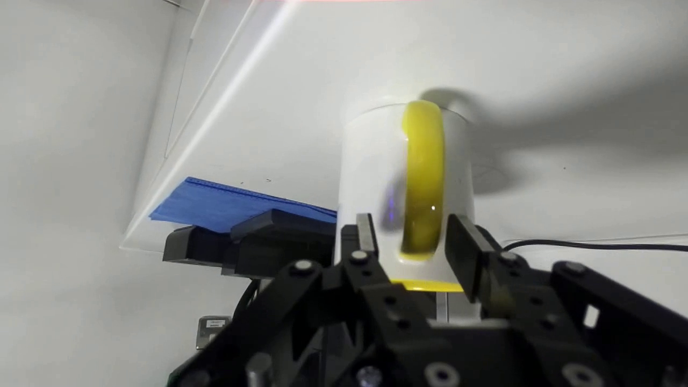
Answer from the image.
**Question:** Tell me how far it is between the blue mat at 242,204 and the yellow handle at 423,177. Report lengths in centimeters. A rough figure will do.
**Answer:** About 31 centimeters.

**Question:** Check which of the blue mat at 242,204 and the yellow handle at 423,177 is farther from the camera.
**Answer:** The blue mat.

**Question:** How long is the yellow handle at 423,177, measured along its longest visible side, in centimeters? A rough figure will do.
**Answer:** About 8 centimeters.

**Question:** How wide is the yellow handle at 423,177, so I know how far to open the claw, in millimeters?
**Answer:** About 17 millimeters.

